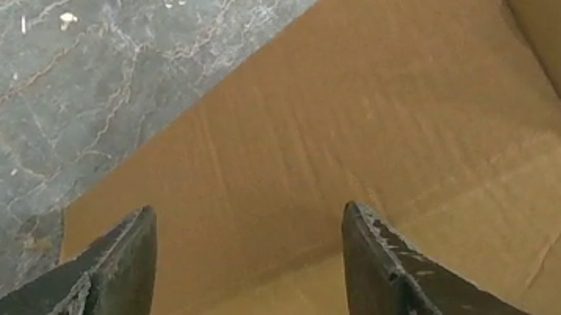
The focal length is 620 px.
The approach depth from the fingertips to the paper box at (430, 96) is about 15mm.
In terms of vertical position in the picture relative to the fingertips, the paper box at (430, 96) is further up.
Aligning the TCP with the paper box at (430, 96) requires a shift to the right.
